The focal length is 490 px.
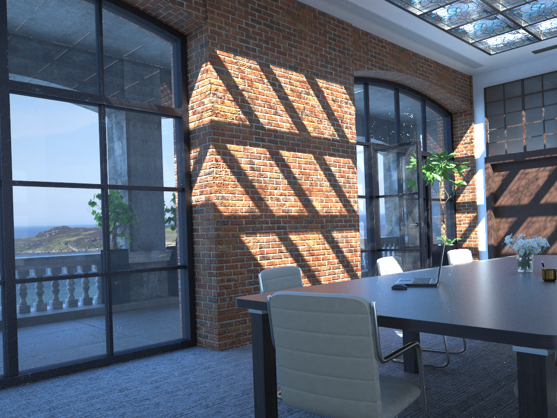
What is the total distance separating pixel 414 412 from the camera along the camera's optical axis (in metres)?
3.12

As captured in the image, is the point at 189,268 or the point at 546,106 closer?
the point at 189,268

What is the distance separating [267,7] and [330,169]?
6.75ft

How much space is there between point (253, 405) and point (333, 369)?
1466 mm

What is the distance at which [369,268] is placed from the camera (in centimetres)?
758

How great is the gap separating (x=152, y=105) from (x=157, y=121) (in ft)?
0.59

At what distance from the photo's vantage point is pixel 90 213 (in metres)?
4.61

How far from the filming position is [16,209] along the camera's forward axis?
4169mm

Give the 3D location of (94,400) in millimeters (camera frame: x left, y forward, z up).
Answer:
(1359, 3561, -1416)

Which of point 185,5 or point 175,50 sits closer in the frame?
point 185,5

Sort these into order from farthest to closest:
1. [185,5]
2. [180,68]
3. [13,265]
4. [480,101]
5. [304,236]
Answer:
[480,101], [304,236], [180,68], [185,5], [13,265]

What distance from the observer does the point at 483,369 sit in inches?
158

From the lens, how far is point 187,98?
5.34 metres

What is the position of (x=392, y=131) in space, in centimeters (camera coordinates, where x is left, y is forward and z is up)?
(-189, 821, 129)

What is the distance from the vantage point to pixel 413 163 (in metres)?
7.26

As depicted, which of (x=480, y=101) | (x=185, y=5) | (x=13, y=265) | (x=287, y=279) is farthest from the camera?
(x=480, y=101)

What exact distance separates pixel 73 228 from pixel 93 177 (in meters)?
0.52

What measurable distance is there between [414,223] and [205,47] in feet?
12.9

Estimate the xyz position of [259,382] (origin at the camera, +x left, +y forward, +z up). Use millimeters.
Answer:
(110, 2866, -1028)

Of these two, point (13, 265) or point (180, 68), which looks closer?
point (13, 265)

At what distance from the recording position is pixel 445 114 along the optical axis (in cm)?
942

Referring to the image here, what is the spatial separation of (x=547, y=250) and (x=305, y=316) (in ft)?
25.2

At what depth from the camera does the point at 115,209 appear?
15.7 ft
